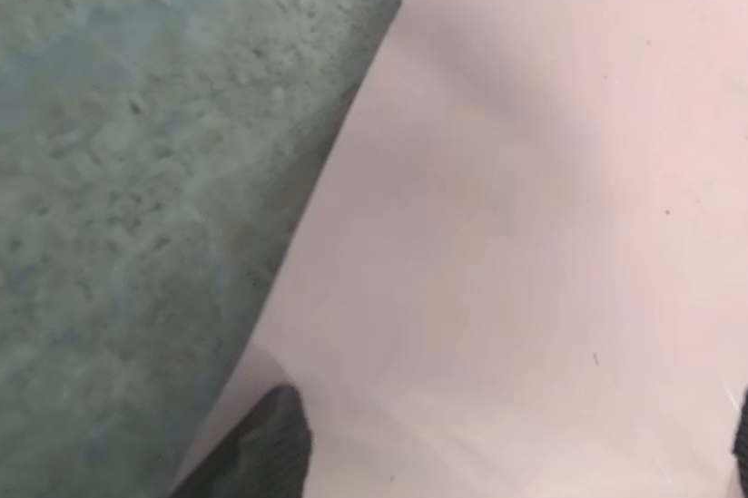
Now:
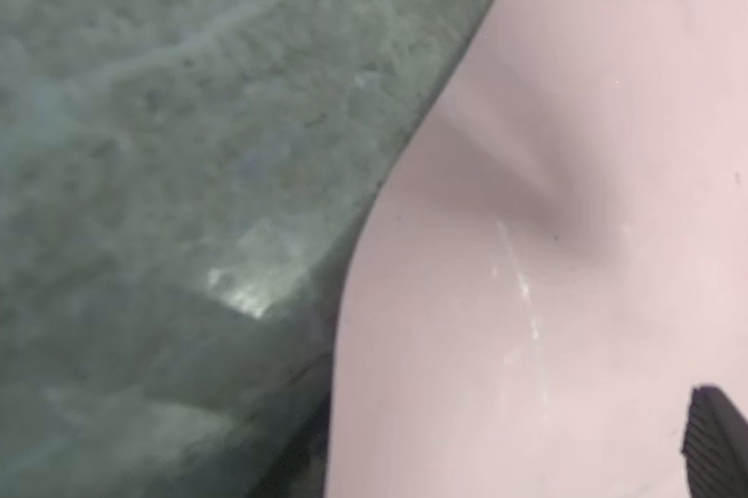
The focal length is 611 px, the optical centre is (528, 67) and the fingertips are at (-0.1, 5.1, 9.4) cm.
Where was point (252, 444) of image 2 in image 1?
out of view
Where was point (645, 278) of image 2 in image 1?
[510, 489]
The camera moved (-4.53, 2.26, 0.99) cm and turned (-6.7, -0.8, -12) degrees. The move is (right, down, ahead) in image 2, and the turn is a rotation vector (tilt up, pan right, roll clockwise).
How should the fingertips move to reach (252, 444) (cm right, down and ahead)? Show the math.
In image 1: out of view, so can't triangulate
Estimated depth ≈ 8.7 cm
Right of the camera ≈ -3.9 cm
Down from the camera ≈ 5.0 cm
Offset = (right, down, depth) - fingertips = (-3.9, 5.0, 8.7) - (-0.1, 5.1, 9.4) = (-3.8, -0.1, -0.7) cm
If I closed now, would that point be between the fingertips? maybe
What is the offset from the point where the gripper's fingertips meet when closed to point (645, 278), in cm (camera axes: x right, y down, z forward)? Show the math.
In image 1: (510, 489)
Lens distortion: small
With the camera's turn undone = (510, 489) rotated by (6.7, 0.8, 12) degrees = (445, 380)
Shift in x = 445 - 645 = -200 px
Pixels from centre = 445 - 528 = -83 px
Depth = (focal length * move right - pixels from centre * move ahead) / shift = (611 * (-4.53) - (-83) * 0.99) / (-200) = (-2767.83 - (-82.17)) / (-200) = -2685.66 / (-200) = 13.4 cm
Right of the camera ≈ 2.6 cm
Down from the camera ≈ 4.3 cm
Offset = (right, down, depth) - fingertips = (2.6, 4.3, 13.4) - (-0.1, 5.1, 9.4) = (2.7, -0.8, 4.0) cm
If I closed now, would that point be between the fingertips? no
